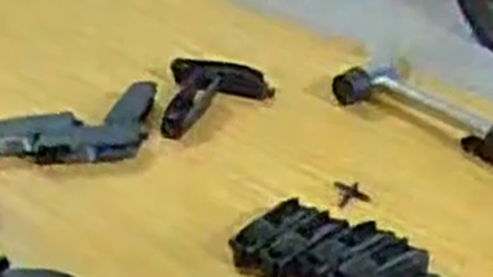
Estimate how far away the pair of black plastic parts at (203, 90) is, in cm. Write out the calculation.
Edge pixels: (160, 132), (270, 84)
Real span ≈ 8.1 cm
Apparent span = √((270 − 160)² + (132 − 84)²) = 120 px
Focal length ≈ 1020 px
Distance from the camera = focal length × real span / apparent span = 1020 × 8.1 / 120 = 68.8 cm
